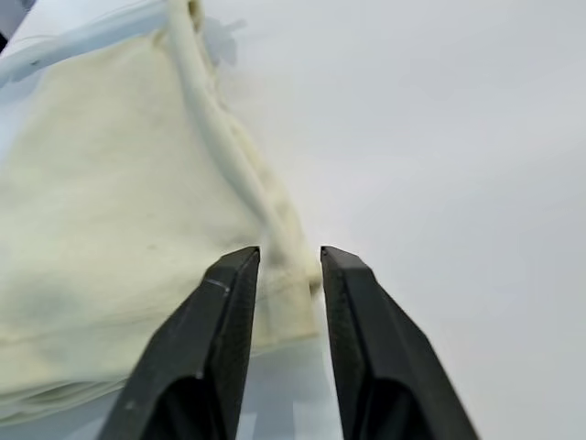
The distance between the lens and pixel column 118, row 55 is 205 millimetres.
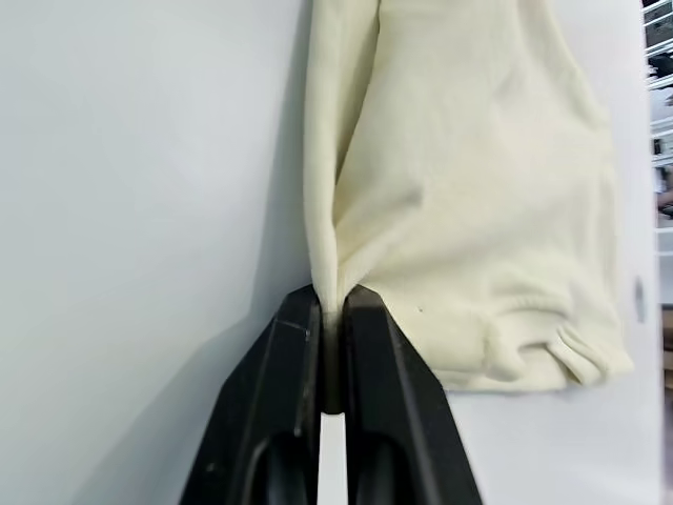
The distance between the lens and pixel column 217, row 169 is 80 millimetres.
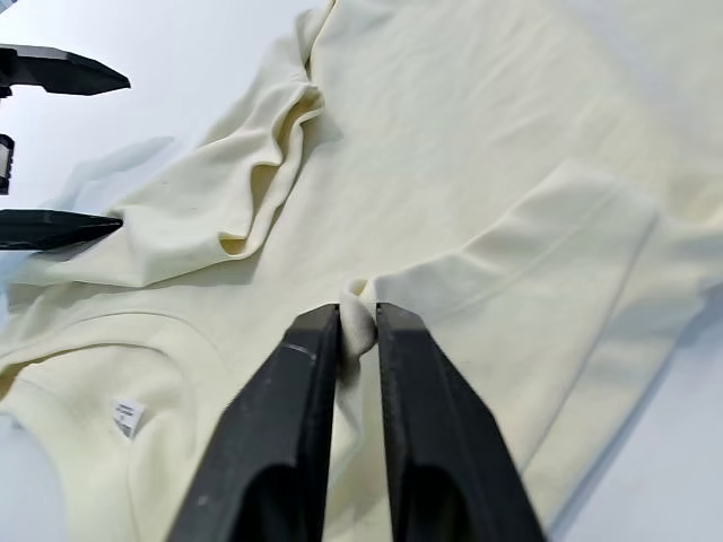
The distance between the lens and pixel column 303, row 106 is 202 millimetres.
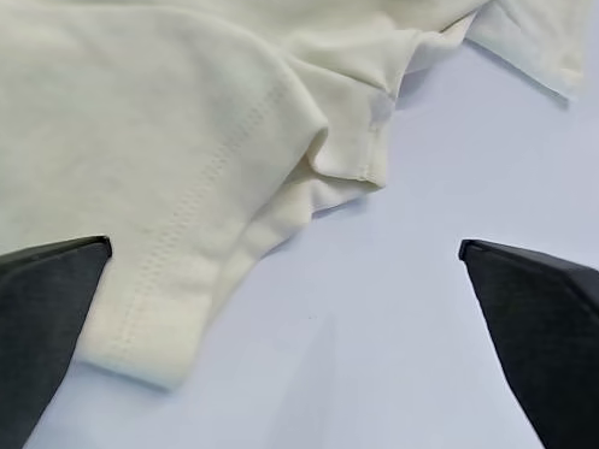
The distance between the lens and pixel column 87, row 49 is 103 millimetres.
